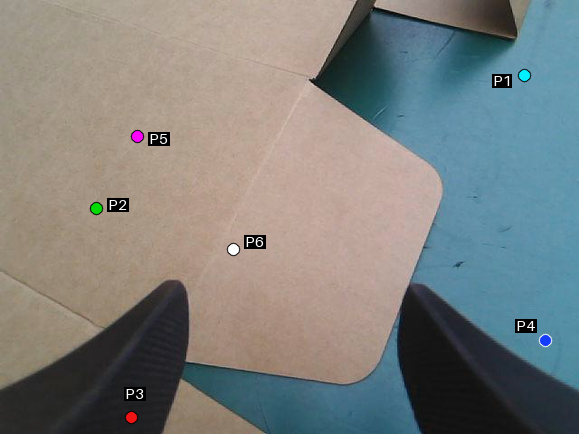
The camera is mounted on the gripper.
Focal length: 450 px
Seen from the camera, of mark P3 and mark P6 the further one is mark P6.
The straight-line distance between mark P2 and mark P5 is 55 mm.
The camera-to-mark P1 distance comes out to 286 mm.
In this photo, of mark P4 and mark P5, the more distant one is mark P5.
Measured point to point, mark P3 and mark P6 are 164 mm apart.
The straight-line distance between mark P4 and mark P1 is 165 mm.
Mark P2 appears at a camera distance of 269 mm.
